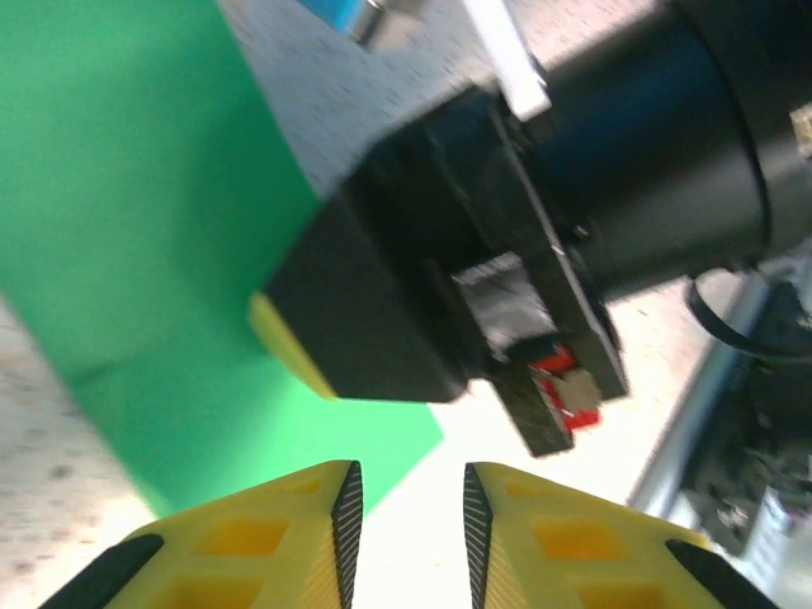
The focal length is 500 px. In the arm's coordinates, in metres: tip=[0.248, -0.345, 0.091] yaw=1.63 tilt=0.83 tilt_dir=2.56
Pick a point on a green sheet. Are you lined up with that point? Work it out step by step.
Green sheet: pixel (156, 196)
Spot straight below the gripper: (278, 443)
Offset right in the image ≈ -0.042 m
Offset up in the image ≈ 0.075 m
Image right, in the arm's axes = (cos(yaw), sin(yaw)) = (cos(1.63), sin(1.63)) = (-0.059, 0.998)
Image up, in the arm's axes = (-sin(yaw), cos(yaw)) = (-0.998, -0.059)
Move = offset right × image right + offset up × image up = -0.042 × (-0.059, 0.998) + 0.075 × (-0.998, -0.059) = (-0.072, -0.046) m
Goal = tip + move = (0.248, -0.345) + (-0.072, -0.046) = (0.176, -0.391) m
Distance to move = √((-0.072)² + (-0.046)²) = 0.085 m
Lined up (within 0.02 m)? 0.085 ≥ 0.02, so no
